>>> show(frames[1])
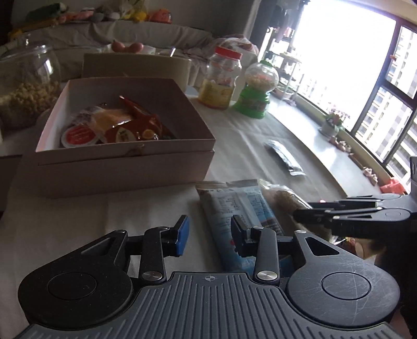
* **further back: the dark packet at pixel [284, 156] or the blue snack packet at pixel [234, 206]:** the dark packet
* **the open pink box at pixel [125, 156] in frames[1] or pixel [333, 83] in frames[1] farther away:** pixel [333, 83] in frames[1]
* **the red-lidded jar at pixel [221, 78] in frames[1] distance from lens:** 41.2 cm
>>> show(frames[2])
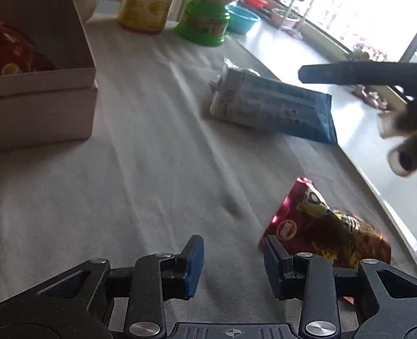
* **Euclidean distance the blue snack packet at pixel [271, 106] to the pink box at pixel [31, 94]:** 24.6 cm
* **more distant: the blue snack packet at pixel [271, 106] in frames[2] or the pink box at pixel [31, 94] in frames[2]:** the blue snack packet
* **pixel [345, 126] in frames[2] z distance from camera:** 183.2 cm
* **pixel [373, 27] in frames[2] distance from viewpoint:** 234.0 cm
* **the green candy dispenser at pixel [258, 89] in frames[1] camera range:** 45.0 cm
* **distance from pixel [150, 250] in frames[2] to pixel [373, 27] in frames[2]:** 305.9 cm
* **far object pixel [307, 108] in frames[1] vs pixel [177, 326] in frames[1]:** pixel [307, 108] in frames[1]
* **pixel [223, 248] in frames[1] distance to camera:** 17.3 cm
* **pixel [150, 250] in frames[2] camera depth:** 18.8 cm
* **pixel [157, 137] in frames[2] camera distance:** 26.9 cm
